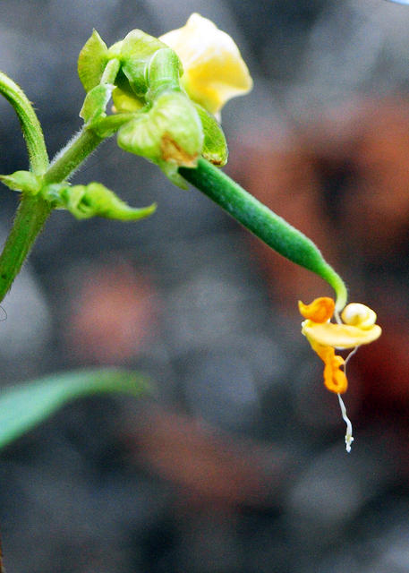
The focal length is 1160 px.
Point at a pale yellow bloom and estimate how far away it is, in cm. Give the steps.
Pixel: (208, 63)
Opposite edges: (186, 22), (230, 98)
Apparent span = √((230 − 186)² + (98 − 22)²) = 88 px
True span ≈ 1.4 cm
Depth = focal length × true span / apparent span = 1160 × 1.4 / 88 = 18.5 cm
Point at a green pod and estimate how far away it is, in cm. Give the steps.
Pixel: (263, 224)
Opposite edges: (181, 168), (345, 290)
Apparent span = √((345 − 181)² + (290 − 168)²) = 204 px
True span ≈ 2.8 cm
Depth = focal length × true span / apparent span = 1160 × 2.8 / 204 = 15.9 cm
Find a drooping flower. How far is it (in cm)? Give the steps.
Pixel: (337, 339)
Opposite edges: (330, 298), (348, 450)
Apparent span = √((348 − 330)² + (450 − 298)²) = 153 px
True span ≈ 2.2 cm
Depth = focal length × true span / apparent span = 1160 × 2.2 / 153 = 16.7 cm
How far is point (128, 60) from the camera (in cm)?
17.4
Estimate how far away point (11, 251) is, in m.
0.171
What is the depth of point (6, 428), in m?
0.245
